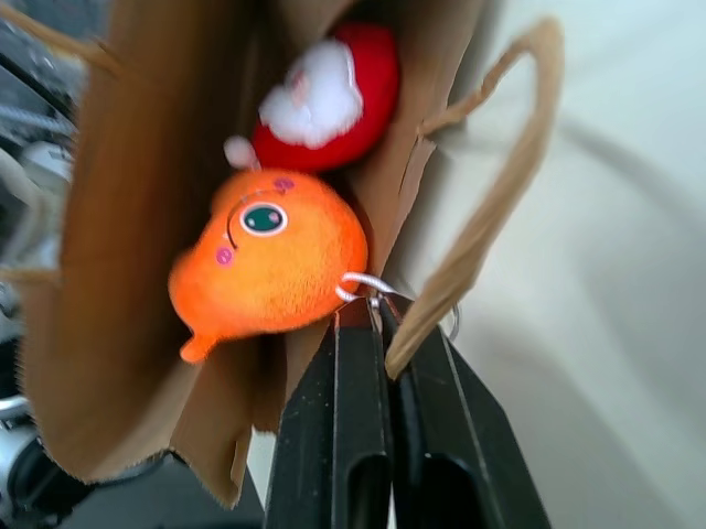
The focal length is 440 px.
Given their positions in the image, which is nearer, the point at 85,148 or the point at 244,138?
the point at 85,148

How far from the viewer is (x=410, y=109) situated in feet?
0.541

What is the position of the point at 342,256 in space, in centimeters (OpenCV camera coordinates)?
(-0.2, -0.3, 15.6)

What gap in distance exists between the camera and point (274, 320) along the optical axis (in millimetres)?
154

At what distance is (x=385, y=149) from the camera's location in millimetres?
176

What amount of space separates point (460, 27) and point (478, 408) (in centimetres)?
12.6

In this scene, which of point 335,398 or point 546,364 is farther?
point 546,364

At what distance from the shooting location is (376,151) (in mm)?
180

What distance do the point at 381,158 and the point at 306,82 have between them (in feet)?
0.136

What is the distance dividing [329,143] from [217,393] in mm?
102

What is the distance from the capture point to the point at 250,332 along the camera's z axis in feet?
0.530

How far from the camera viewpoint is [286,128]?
17.0 centimetres

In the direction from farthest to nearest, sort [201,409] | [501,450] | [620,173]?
[201,409], [620,173], [501,450]

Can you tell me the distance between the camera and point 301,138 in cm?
16.8

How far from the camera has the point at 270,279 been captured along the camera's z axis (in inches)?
5.91

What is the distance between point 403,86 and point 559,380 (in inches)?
4.58

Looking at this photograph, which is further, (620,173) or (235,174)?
(235,174)

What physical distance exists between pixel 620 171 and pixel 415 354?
7.9 centimetres

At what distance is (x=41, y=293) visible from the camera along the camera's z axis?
0.405ft

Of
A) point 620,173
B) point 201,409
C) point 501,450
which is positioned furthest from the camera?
point 201,409

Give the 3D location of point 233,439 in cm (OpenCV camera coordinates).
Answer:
(-4.2, 6.5, 16.0)

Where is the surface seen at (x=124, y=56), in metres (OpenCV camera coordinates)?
(-0.062, -0.058, 0.120)

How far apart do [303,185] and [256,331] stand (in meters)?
0.057
